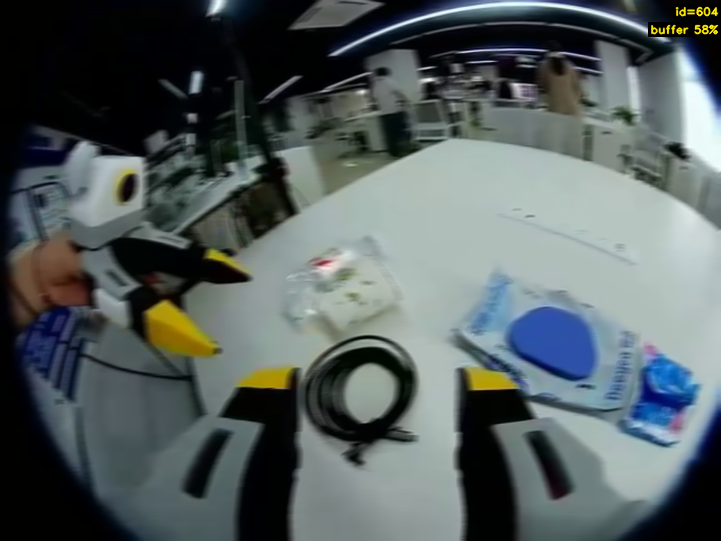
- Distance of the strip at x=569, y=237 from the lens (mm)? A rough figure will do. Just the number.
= 303
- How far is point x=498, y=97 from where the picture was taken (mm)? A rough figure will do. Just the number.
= 1847
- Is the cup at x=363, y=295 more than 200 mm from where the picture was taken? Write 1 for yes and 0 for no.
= 1
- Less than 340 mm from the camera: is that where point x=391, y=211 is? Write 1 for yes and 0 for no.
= 0
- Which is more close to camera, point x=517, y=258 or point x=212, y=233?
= point x=517, y=258
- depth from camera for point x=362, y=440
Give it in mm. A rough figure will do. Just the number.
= 162
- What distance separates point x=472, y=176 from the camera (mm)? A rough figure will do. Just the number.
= 565
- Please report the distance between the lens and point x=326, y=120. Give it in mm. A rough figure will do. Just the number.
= 4755
